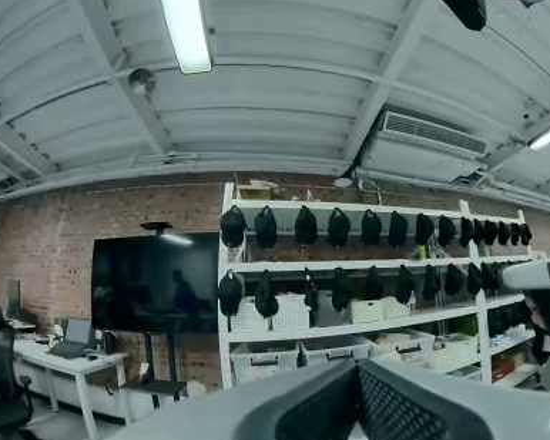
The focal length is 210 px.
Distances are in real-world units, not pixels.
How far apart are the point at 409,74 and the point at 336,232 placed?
142.2 cm

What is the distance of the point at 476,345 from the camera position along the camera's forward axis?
39.90 inches

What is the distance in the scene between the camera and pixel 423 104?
1.55 m

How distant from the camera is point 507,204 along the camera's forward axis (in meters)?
2.01

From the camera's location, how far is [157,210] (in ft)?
7.40

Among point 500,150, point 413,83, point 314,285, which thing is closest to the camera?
point 314,285

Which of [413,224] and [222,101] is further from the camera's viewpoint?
[222,101]

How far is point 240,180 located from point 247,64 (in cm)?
107.4

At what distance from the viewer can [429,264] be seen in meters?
1.25

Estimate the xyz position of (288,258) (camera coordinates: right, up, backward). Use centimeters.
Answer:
(11.5, -34.8, -196.1)

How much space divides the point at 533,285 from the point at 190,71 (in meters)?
1.67

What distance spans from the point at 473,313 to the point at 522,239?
1.05m

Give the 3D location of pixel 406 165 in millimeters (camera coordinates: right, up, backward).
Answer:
(1333, 616, -1956)

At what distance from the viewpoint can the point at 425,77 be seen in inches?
52.08

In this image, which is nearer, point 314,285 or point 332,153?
point 314,285

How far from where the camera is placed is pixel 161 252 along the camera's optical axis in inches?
64.06

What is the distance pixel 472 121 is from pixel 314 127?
5.431 ft

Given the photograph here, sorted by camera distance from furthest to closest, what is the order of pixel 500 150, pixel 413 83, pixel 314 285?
pixel 500 150 > pixel 413 83 > pixel 314 285

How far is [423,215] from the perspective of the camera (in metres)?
1.35

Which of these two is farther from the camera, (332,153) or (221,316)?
(332,153)

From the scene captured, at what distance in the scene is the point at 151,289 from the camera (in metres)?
1.54

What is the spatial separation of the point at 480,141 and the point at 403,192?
1004mm

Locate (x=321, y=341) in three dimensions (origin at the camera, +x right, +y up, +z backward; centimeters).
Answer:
(30.5, -90.8, -143.9)
